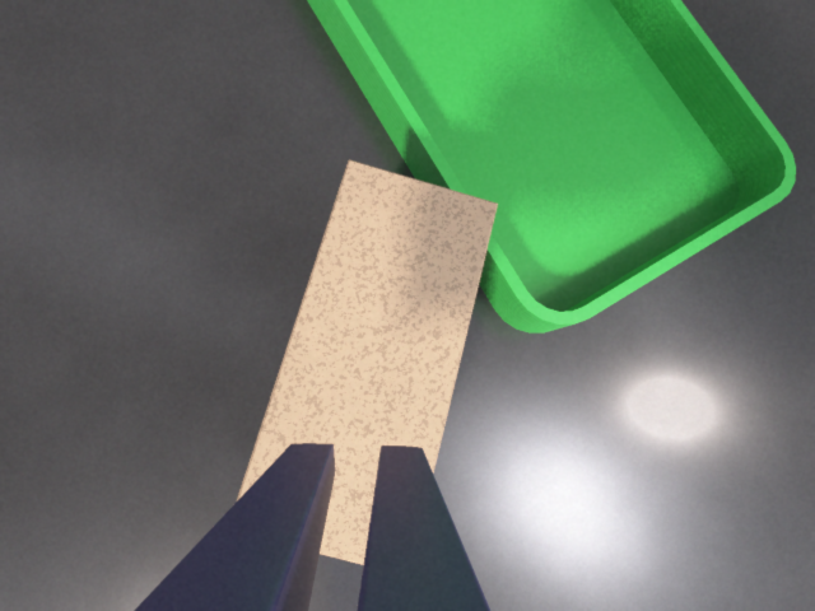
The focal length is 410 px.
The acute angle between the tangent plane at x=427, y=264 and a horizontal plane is 0 deg.
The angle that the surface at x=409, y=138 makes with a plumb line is 0 deg.
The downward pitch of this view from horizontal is 78 deg.
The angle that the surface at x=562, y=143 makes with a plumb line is 90 deg.
